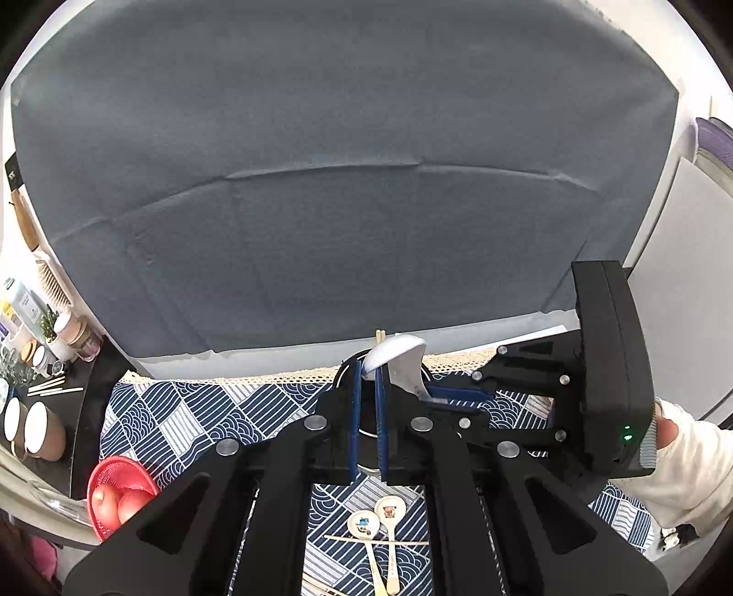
Operator: the depth at point (444, 68) (millimeters)? Digits only.
Robot: 203
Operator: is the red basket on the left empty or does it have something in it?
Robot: has something in it
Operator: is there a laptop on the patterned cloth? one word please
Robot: no
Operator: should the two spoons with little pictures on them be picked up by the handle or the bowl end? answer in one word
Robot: handle
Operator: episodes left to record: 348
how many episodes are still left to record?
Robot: 348 episodes
